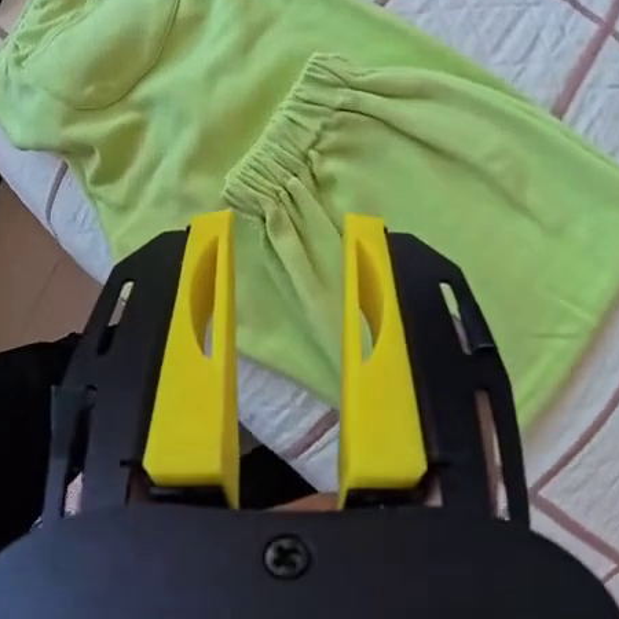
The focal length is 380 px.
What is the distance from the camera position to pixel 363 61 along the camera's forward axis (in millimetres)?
203

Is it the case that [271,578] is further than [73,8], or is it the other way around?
[73,8]

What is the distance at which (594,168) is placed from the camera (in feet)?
0.618

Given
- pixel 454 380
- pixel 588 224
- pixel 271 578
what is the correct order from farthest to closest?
1. pixel 588 224
2. pixel 454 380
3. pixel 271 578

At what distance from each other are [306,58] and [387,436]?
8.85 inches

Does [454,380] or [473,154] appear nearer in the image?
[454,380]

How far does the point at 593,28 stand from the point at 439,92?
0.474 ft

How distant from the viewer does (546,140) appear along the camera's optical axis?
0.193 m

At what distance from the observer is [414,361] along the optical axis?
79 millimetres

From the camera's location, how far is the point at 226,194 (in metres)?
0.222

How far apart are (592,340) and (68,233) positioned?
1.276 feet

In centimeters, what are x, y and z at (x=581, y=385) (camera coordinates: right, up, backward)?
(17.4, -5.2, -21.1)

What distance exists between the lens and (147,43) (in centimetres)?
21.5

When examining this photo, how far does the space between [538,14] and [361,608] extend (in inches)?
12.56

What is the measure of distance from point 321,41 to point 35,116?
228mm

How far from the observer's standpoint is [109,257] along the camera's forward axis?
0.858 feet

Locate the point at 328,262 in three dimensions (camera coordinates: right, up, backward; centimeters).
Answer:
(1.1, 2.7, -21.8)

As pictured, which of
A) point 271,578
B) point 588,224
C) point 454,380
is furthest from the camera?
point 588,224

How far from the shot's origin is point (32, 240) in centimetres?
91.2

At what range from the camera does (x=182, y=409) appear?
70 millimetres

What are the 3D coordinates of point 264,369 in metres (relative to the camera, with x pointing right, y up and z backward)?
(-0.028, -0.038, -0.243)

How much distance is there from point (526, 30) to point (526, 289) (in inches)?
6.92

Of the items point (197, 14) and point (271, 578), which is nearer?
point (271, 578)
